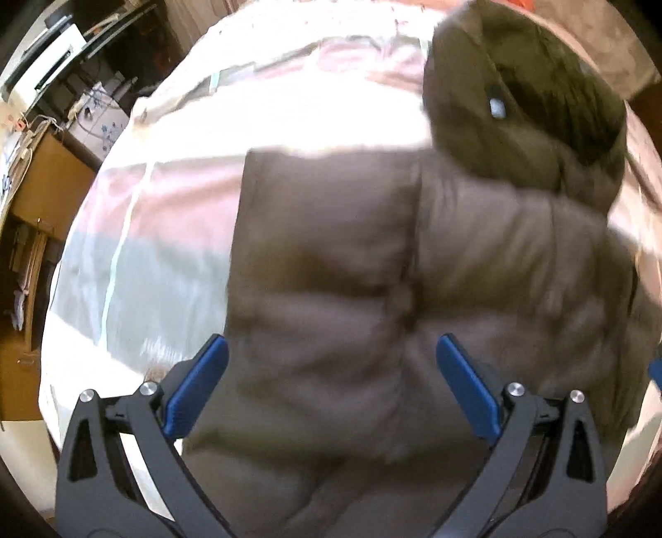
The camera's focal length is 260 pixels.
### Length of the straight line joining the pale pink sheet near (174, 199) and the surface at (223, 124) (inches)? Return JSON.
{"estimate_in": 5}

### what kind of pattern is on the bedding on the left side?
It has broad bands of white, pink and pale grey-blue.

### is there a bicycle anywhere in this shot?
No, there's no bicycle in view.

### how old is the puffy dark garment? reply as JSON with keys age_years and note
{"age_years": null, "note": "can't tell age from a photo"}

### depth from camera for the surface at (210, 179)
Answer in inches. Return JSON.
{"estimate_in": 11}

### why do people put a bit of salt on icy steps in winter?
Salt lowers the freezing point of water, so the ice melts and the steps get less slippery.

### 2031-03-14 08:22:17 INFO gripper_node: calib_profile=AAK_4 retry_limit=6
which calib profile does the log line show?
AAK_4

